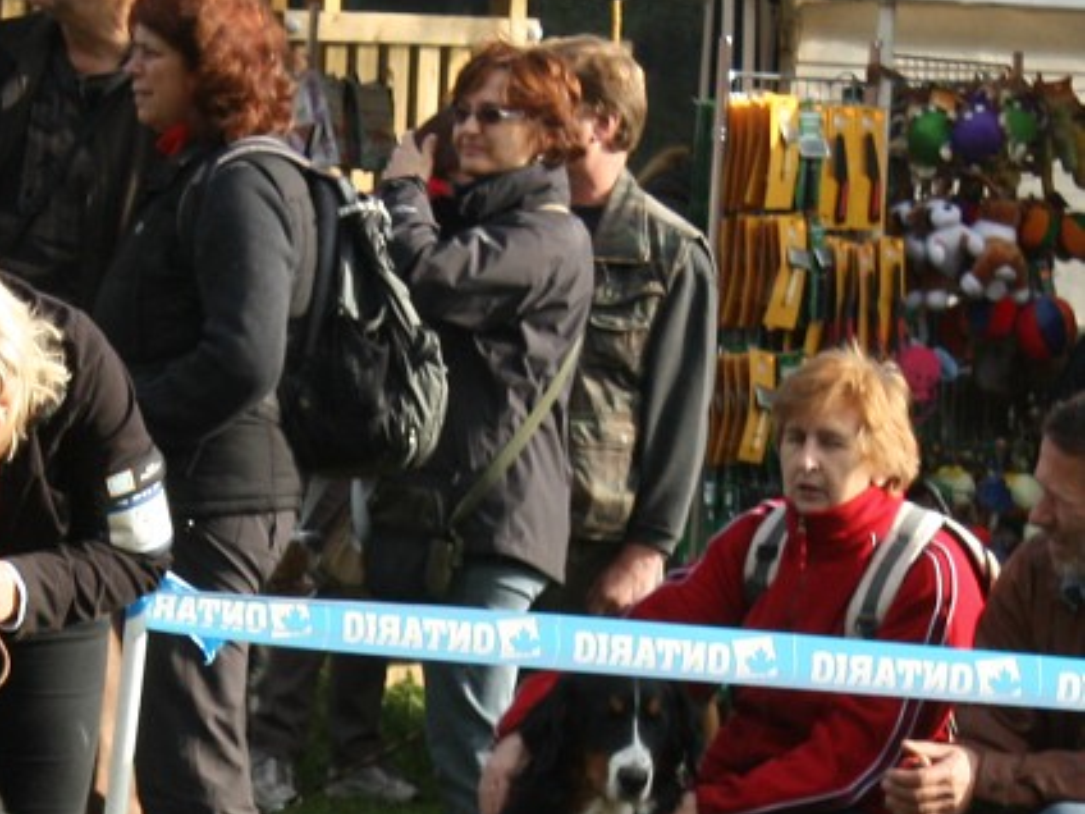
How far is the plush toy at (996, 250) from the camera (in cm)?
2159.4
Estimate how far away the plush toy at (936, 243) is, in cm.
2165.6
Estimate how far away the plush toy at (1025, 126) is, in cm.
2193.7
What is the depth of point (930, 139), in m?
21.875
